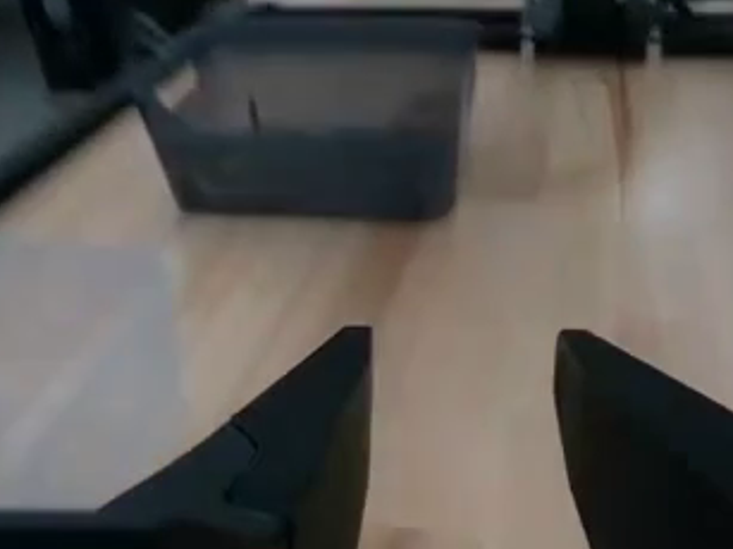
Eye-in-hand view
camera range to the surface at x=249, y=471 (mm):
67
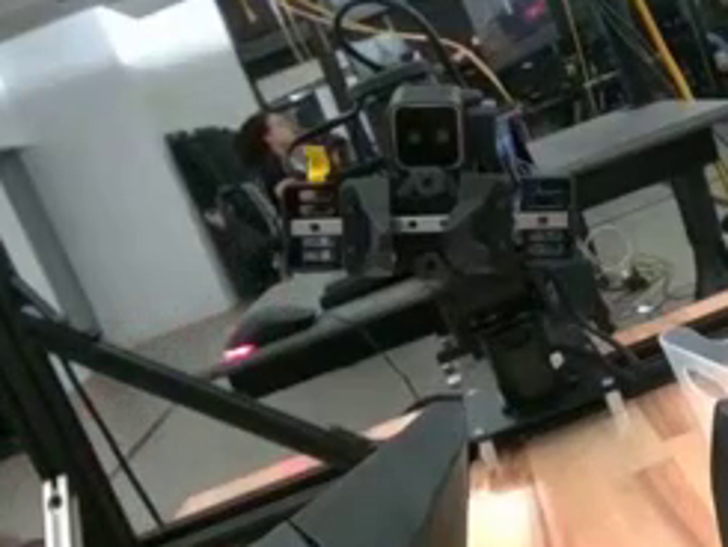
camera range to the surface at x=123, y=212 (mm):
5391
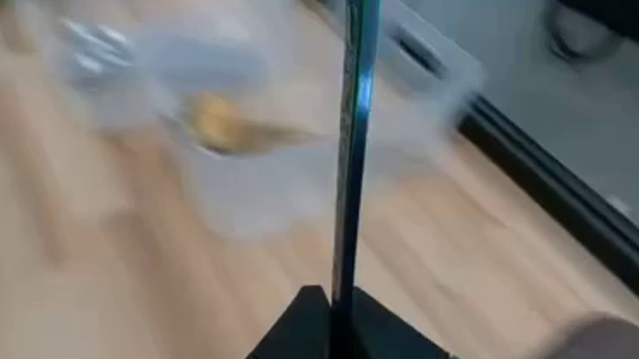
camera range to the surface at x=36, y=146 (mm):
391
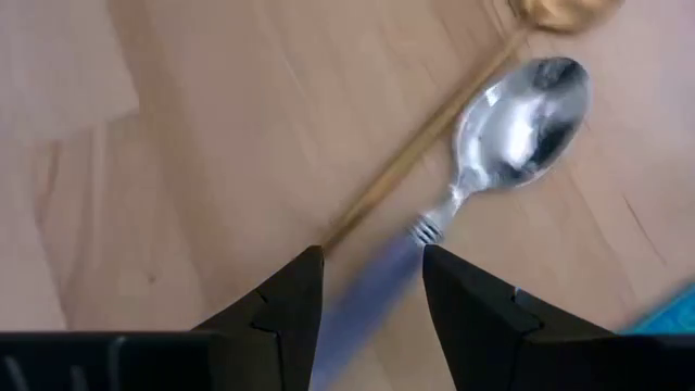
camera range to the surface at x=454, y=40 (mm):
139
